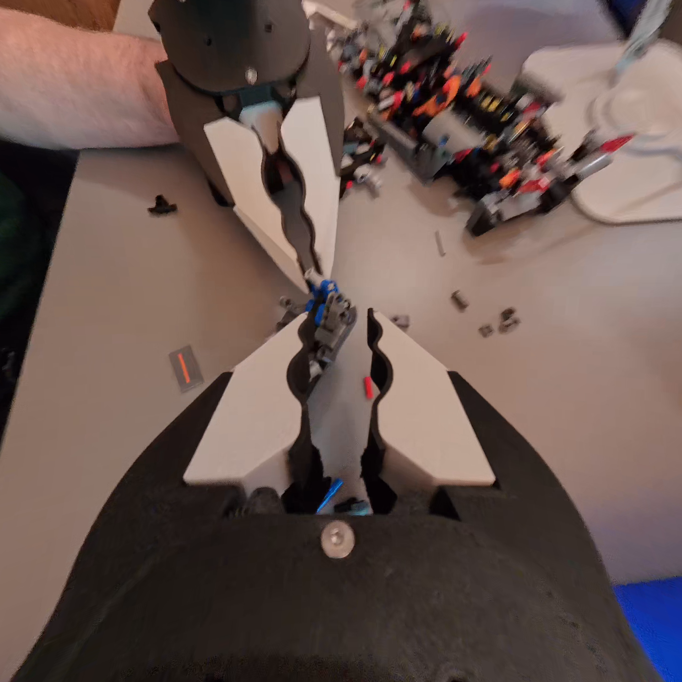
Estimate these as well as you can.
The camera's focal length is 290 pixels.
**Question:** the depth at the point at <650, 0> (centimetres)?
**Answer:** Around 24.8 centimetres.

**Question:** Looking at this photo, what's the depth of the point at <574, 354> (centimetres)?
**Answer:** Around 21.2 centimetres.

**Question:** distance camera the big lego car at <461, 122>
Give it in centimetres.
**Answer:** Around 22.3 centimetres.

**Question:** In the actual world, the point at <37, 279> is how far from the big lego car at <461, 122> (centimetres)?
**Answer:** Around 38.5 centimetres.

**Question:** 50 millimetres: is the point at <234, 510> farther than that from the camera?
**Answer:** Yes.

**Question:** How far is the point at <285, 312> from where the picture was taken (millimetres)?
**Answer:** Around 226 millimetres.

